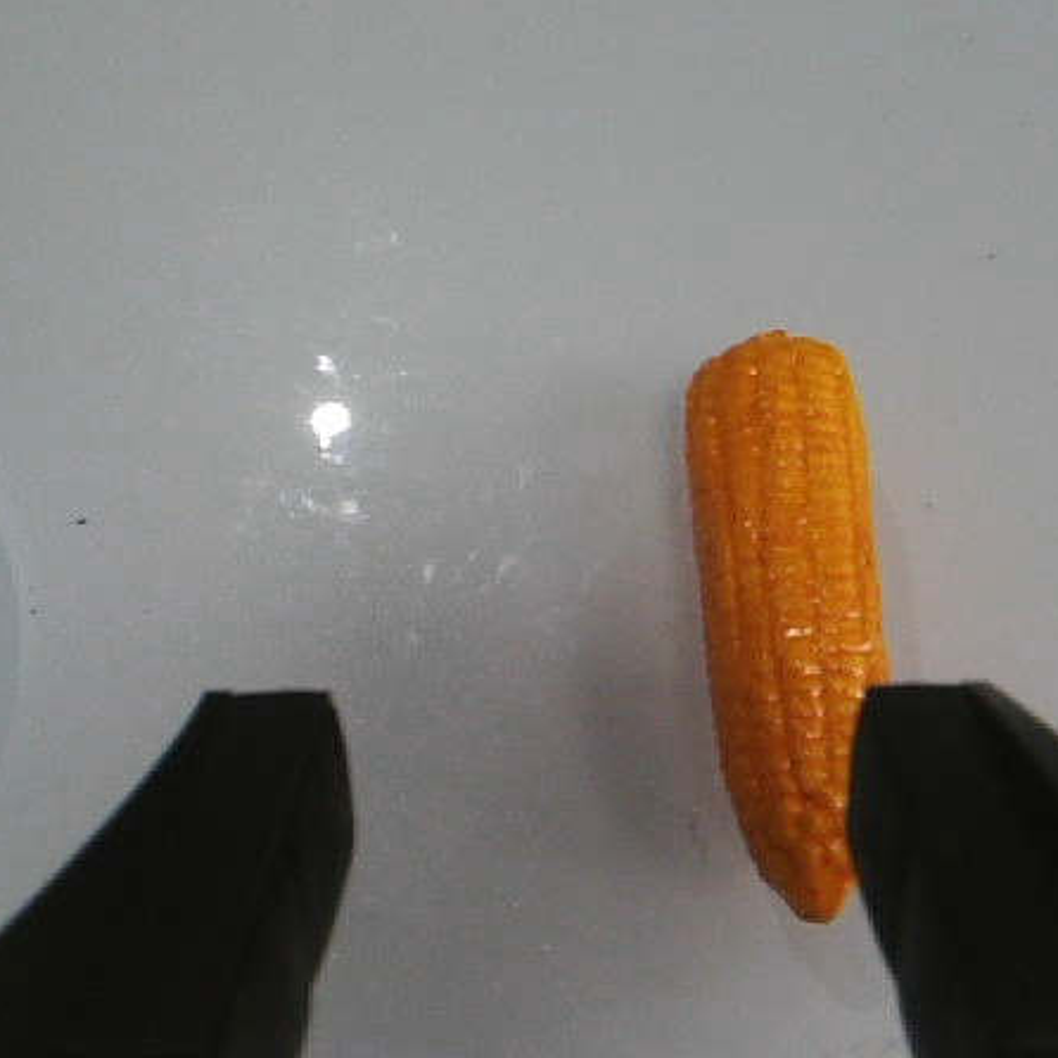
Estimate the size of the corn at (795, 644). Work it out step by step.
Actual span: about 13.4 cm
Edge pixels: (766, 335), (822, 921)
Span in pixels = sqrt((822 - 766)^2 + (921 - 335)^2) = 589 px
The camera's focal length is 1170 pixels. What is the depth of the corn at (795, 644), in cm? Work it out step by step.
Depth = focal length * actual span / span in pixels = 1170 * 13.4 / 589 = 26.6 cm
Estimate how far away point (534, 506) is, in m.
0.319
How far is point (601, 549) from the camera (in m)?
0.312
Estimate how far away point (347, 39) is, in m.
0.401
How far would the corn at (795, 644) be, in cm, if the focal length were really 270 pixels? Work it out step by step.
Depth = focal length * actual span / span in pixels = 270 * 13.4 / 589 = 6.1 cm
